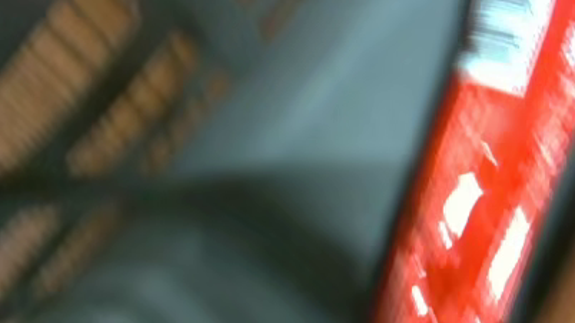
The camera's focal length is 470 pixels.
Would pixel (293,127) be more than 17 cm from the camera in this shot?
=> Nope.
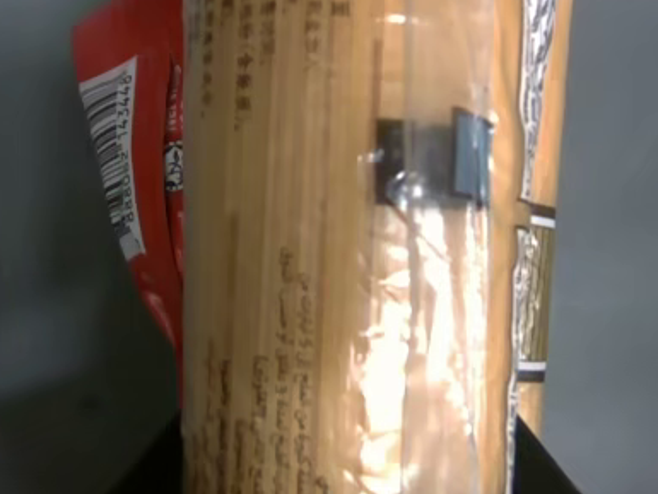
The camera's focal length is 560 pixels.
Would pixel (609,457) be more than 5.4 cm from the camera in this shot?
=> Yep.
